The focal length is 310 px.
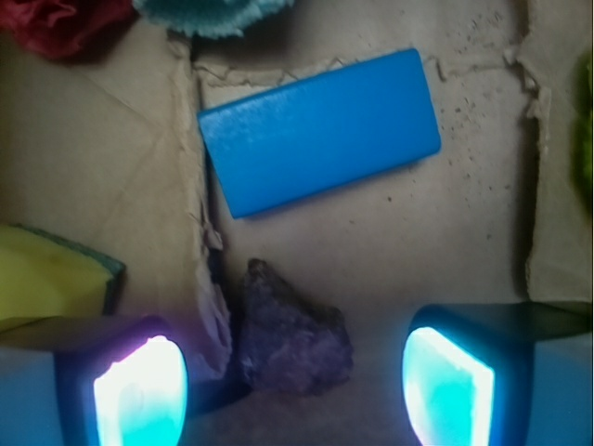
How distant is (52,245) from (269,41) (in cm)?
9.0

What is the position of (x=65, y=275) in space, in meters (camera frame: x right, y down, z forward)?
(-0.056, 0.013, 0.076)

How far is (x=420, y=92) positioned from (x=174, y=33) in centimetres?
7.1

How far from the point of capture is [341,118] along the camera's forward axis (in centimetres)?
8.0

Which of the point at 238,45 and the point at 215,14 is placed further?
the point at 238,45

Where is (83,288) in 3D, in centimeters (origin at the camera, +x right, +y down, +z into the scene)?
(-5.3, 1.6, 7.9)

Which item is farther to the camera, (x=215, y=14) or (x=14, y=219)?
(x=14, y=219)

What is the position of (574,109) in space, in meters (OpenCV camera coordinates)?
(0.096, -0.038, 0.088)

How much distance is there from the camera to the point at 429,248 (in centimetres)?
10.0

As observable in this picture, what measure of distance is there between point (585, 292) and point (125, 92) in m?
0.167

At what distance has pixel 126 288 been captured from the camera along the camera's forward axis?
9.8 cm

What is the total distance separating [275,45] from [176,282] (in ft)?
0.256

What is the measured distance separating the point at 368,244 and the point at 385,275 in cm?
1.2

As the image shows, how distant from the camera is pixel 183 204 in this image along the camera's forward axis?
0.093 meters

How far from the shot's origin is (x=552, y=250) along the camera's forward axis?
9.3 centimetres

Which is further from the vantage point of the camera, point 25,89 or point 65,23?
point 25,89

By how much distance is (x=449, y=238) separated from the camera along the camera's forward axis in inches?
3.92

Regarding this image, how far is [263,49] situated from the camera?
0.299 ft

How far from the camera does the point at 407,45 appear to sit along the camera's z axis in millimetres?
91

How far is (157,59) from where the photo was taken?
8.9 centimetres
